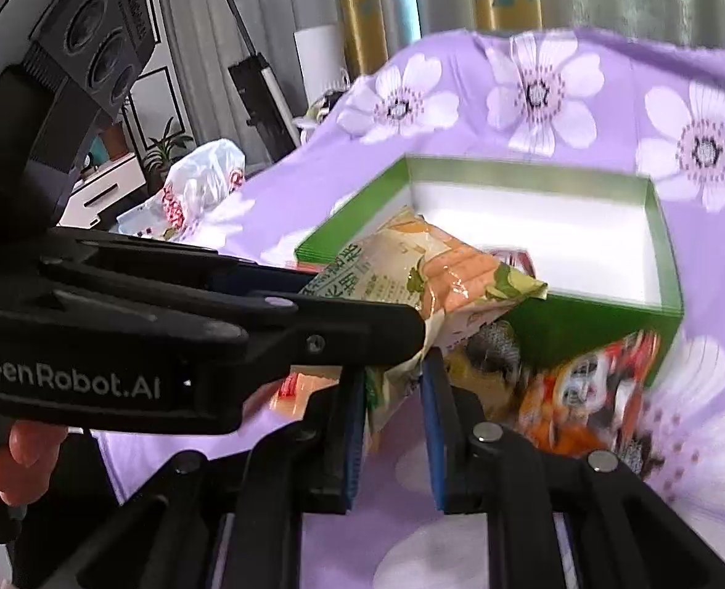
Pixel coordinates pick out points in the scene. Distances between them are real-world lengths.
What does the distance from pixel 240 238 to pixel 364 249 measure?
1.175 ft

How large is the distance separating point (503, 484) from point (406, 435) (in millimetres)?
165

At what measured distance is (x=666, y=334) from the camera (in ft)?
0.526

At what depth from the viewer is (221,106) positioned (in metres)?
1.879

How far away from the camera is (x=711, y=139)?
32.7 cm

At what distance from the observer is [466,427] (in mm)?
82

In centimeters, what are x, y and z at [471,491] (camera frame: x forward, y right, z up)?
(6.7, 2.1, -4.1)

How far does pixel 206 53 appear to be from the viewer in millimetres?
1676

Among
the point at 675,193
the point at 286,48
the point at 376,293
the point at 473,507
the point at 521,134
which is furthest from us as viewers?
the point at 286,48

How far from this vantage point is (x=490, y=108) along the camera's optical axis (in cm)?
58.5

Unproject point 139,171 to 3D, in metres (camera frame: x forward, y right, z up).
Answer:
(1.837, -1.311, 0.674)

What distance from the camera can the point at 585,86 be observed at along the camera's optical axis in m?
0.451

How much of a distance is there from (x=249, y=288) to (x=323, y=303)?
1.87 inches

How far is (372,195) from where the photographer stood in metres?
0.360

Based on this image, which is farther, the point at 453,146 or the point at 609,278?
the point at 453,146

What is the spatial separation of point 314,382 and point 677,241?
1.227 ft

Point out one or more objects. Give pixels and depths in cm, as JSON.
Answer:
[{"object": "orange panda packet", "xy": [580, 397], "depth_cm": 15.0}, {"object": "green box", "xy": [580, 323], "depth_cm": 18.8}]

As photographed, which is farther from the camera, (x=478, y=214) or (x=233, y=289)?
(x=478, y=214)
